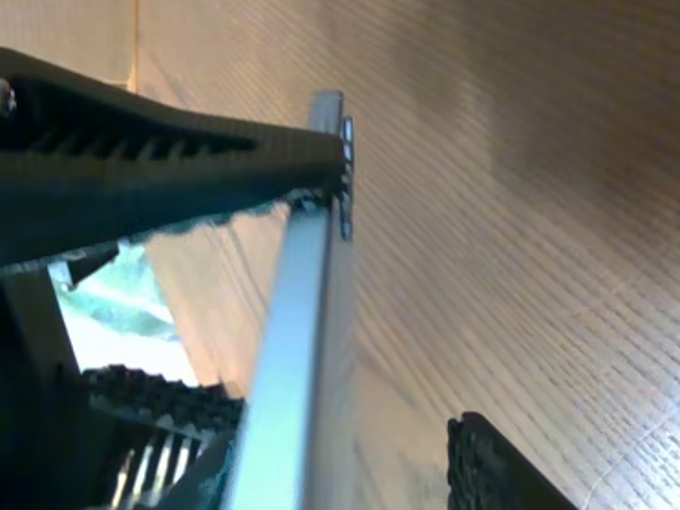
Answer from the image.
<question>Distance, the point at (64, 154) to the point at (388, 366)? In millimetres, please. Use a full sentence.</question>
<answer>A straight line from the point at (64, 154) to the point at (388, 366) would be 180 millimetres long.</answer>
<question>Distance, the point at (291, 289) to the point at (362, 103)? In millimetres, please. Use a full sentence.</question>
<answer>A straight line from the point at (291, 289) to the point at (362, 103) would be 190 millimetres long.</answer>
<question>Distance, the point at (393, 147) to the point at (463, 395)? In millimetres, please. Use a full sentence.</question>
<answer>A straight line from the point at (393, 147) to the point at (463, 395) would be 99 millimetres long.</answer>
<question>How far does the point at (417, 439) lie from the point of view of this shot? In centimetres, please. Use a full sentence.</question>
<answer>The point at (417, 439) sits 24.6 centimetres from the camera.</answer>
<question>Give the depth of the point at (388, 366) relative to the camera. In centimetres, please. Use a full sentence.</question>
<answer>The camera is separated from the point at (388, 366) by 25.8 centimetres.</answer>
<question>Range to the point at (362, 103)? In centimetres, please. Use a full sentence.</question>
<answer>Relative to the camera, the point at (362, 103) sits at a depth of 25.4 centimetres.</answer>
